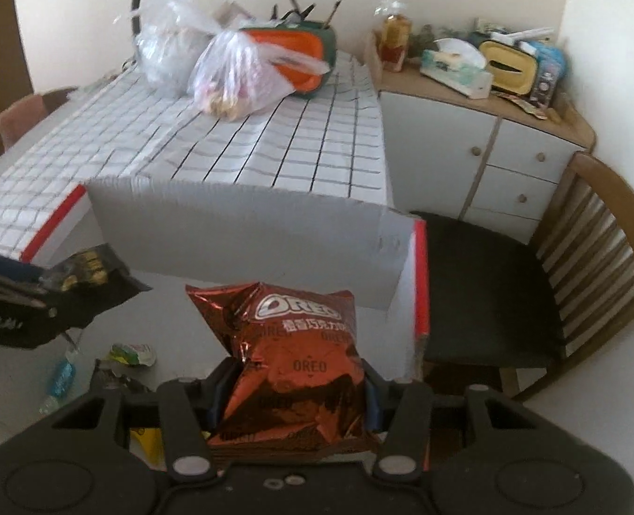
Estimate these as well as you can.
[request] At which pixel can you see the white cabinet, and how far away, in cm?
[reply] (482, 153), 75.4 cm
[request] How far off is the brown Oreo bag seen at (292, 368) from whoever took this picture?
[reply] About 10.2 cm
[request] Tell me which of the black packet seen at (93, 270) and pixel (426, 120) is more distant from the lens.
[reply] Pixel (426, 120)
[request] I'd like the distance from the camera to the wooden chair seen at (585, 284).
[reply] About 65.4 cm
